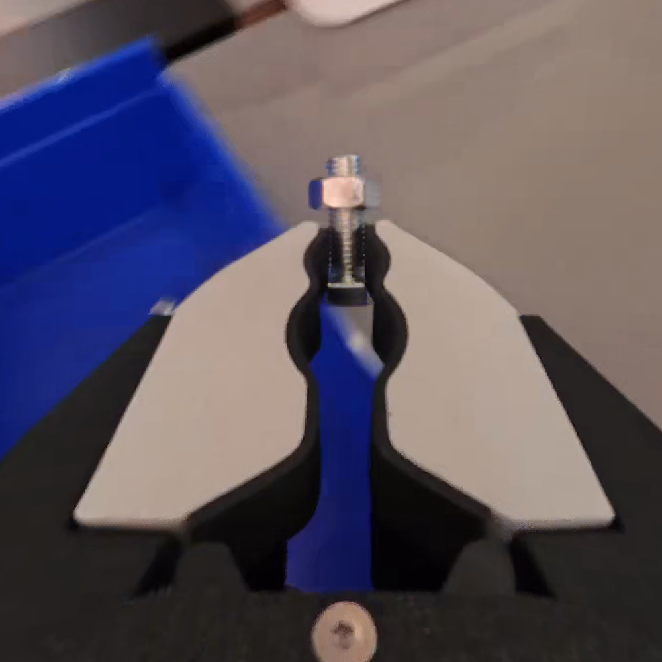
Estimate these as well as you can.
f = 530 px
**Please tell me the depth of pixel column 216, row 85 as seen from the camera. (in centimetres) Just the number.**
38.1

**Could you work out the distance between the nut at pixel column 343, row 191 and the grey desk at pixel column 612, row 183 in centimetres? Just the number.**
26.9

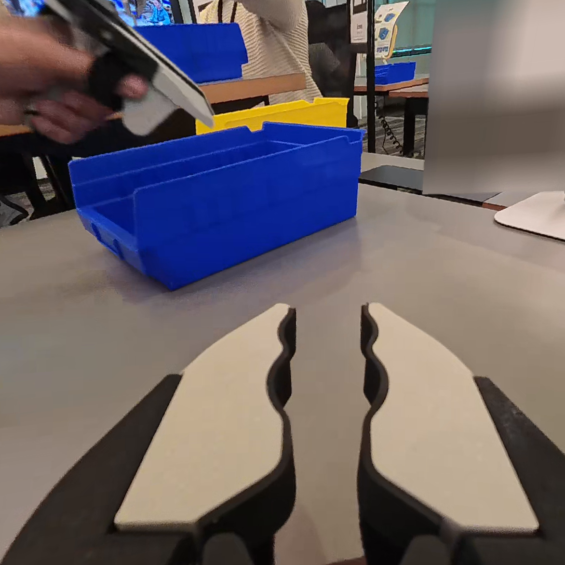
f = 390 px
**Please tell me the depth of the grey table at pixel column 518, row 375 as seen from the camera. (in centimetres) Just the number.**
22.9

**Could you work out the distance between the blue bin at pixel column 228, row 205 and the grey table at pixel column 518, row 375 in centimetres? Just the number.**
30.1

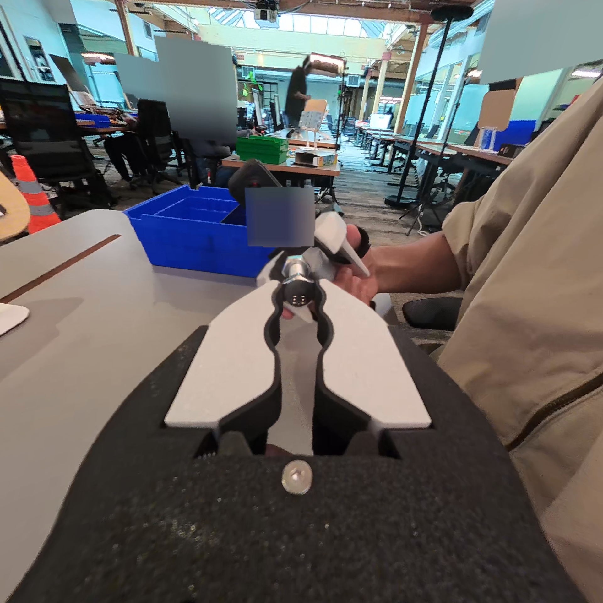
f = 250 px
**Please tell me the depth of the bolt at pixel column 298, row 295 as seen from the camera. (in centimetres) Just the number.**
13.1

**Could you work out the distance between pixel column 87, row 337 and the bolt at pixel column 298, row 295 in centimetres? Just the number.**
34.3

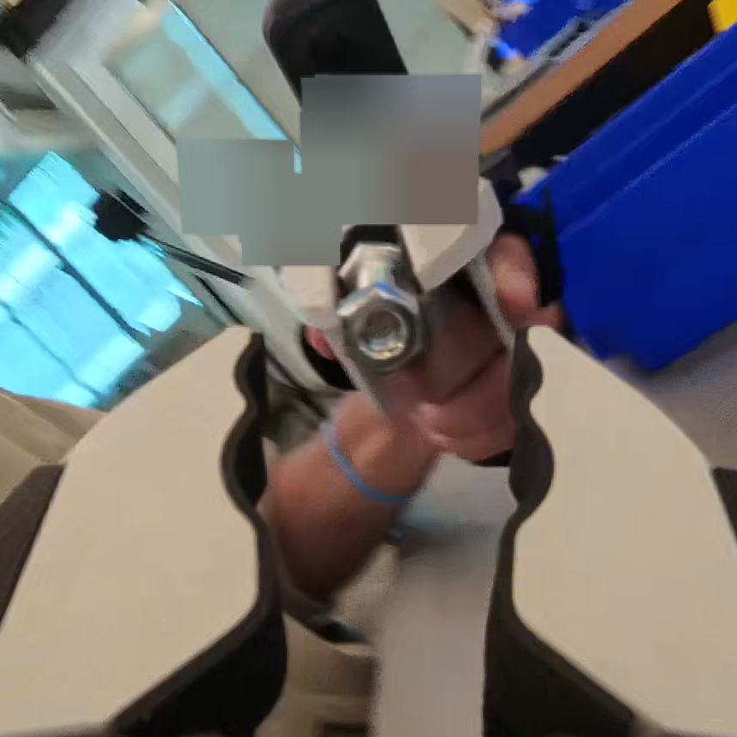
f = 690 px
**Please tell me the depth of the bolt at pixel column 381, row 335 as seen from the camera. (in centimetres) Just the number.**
15.5

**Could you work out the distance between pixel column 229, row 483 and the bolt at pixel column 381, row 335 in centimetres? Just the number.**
7.2

